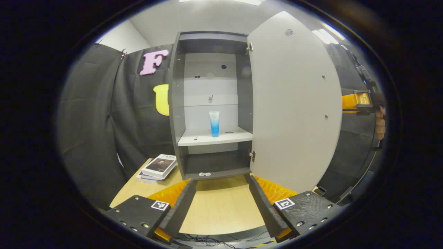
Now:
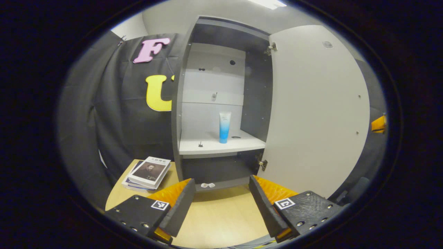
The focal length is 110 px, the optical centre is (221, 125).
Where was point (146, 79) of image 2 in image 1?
[154, 89]
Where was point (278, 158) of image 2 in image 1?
[265, 149]
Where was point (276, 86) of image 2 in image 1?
[255, 83]
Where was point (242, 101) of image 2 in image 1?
[237, 100]
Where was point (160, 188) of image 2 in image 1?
[166, 179]
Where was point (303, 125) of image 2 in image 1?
[275, 115]
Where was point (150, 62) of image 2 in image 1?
[155, 73]
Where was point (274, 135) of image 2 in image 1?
[259, 128]
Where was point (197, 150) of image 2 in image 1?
[192, 142]
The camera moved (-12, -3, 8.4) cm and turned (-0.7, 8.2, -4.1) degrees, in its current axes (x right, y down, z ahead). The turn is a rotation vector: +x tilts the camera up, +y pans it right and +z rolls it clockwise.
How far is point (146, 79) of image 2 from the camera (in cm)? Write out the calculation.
Same point in image 1: (154, 89)
Lens distortion: too large to triangulate
Depth ≈ 63.7 cm
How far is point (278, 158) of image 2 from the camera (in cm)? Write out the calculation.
Same point in image 1: (265, 149)
Lens distortion: too large to triangulate
Depth ≈ 37.5 cm
